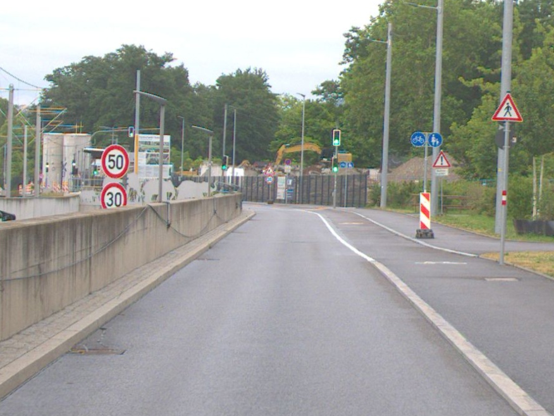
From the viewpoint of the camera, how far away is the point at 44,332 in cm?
1974

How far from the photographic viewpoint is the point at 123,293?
26.9 metres

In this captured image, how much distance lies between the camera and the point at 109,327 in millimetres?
21721

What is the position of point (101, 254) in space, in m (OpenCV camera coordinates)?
(-2.06, 0.55, 25.50)

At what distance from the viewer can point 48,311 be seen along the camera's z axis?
2043 centimetres

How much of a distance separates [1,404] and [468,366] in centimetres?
511

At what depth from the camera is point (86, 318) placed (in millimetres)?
21757

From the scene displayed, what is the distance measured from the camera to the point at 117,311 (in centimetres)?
2324

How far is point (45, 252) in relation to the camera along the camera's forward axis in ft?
65.9

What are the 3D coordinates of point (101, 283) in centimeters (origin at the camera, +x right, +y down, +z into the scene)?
(-207, 89, 2560)

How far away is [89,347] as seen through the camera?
19.6 metres

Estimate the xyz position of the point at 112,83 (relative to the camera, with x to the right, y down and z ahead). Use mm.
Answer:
(-2809, -2121, 37162)

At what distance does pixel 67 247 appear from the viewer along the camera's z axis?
22.1 metres

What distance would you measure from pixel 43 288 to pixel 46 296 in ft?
1.37
